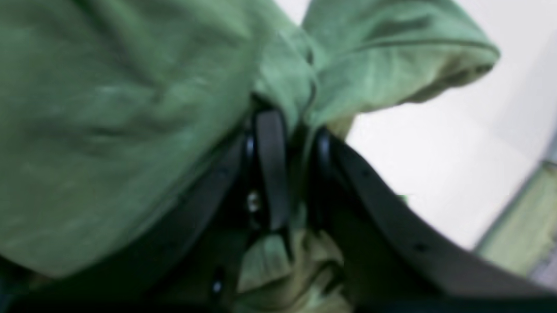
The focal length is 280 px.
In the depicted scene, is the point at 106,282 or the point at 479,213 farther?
the point at 479,213

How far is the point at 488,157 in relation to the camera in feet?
1.224

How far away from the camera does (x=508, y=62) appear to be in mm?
337

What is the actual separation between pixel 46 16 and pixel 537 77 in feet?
1.751

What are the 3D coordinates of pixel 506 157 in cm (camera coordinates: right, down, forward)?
(33.5, 0.2, 39.5)

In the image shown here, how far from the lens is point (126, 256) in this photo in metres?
0.057

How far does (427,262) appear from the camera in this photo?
0.170ft

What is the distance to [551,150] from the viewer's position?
0.432 meters

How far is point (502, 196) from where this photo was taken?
0.419m

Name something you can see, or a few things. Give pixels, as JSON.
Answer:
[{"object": "t-shirt", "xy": [92, 92]}]

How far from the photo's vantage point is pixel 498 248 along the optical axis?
1.381 feet

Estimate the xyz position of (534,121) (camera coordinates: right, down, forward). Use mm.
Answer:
(389, -53, 404)

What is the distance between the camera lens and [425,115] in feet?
0.977

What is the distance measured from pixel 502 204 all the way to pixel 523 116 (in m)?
0.139

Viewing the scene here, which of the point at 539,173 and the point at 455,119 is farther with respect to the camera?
the point at 539,173

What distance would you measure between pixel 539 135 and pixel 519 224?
144mm

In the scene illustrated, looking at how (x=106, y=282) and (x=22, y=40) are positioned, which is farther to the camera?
(x=22, y=40)

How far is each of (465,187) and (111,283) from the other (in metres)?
0.421
